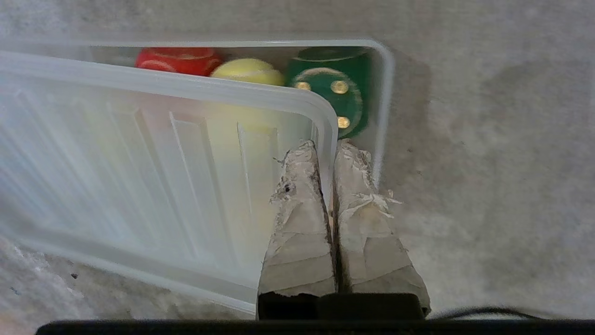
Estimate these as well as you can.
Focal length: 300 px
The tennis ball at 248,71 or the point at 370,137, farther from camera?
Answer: the point at 370,137
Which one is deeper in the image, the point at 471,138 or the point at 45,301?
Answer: the point at 45,301
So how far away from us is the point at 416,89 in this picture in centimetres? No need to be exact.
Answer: 20 cm
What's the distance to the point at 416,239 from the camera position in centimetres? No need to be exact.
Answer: 27 cm
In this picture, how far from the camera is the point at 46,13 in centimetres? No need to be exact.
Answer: 25 cm
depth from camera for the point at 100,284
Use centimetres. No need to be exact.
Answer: 47 cm
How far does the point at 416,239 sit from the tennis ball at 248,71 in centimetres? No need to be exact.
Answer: 20 cm
